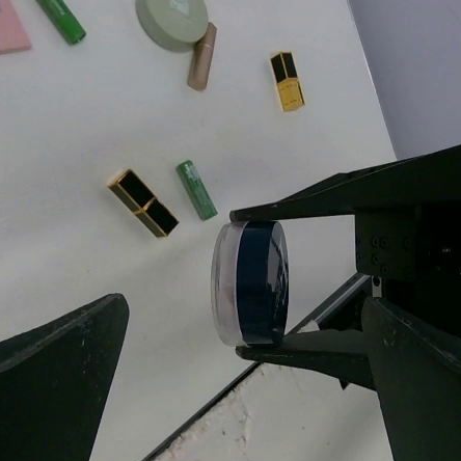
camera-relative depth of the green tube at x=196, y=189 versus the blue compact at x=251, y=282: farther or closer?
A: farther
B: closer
A
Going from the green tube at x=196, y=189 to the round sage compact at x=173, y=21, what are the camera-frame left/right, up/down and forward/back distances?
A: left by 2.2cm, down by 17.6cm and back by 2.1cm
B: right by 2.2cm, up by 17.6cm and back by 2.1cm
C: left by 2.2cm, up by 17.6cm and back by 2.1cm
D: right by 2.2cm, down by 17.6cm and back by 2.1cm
C
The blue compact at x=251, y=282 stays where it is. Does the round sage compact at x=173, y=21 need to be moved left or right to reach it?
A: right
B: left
A
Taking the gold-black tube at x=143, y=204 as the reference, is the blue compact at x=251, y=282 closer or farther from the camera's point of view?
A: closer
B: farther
A
